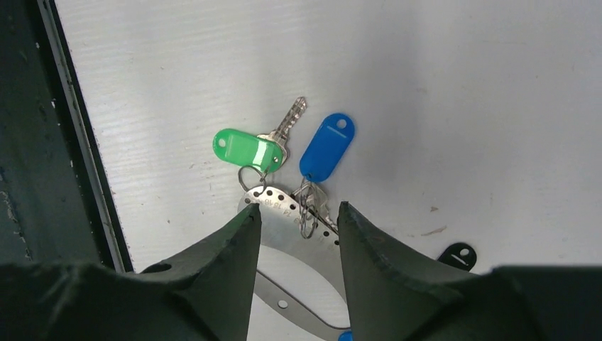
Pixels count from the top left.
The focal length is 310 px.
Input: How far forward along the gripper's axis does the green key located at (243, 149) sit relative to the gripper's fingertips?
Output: 6.2cm
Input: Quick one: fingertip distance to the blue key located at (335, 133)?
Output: 6.6cm
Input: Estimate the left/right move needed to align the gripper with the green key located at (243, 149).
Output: 3.7cm left
